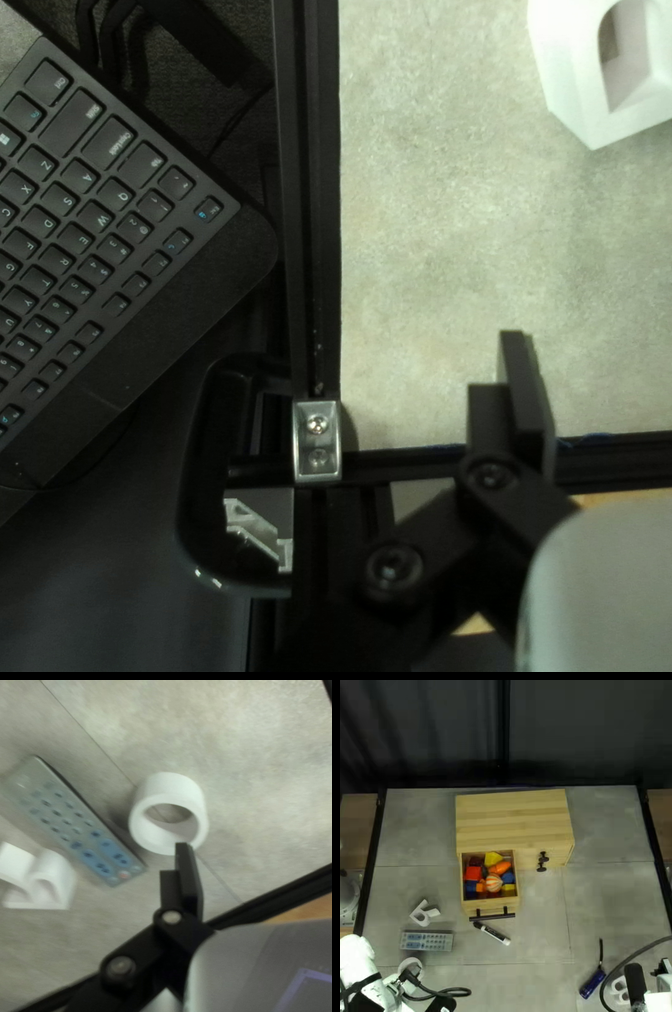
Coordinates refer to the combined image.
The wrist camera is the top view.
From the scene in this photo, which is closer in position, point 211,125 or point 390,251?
point 390,251

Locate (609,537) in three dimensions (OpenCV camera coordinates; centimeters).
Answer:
(3.1, 2.3, 7.2)

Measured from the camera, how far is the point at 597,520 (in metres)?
0.07

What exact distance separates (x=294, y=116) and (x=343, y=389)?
11.3 cm

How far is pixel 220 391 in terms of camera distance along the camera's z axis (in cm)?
41.1

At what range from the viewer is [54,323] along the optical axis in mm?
444

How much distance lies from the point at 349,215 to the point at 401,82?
0.159 feet

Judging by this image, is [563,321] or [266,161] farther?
[266,161]

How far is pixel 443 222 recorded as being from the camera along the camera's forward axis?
239mm

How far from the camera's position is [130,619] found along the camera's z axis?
702 millimetres

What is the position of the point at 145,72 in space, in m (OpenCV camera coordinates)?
(-0.284, -0.401, 1.068)

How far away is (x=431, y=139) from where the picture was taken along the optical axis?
8.76 inches

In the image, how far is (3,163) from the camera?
0.39 m

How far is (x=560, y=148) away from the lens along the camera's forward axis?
0.23m

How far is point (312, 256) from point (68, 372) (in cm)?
27.8

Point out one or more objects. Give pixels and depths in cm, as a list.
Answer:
- keyboard (24,249): 41.7 cm

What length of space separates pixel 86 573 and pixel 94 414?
33.4 cm

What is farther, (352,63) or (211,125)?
(211,125)
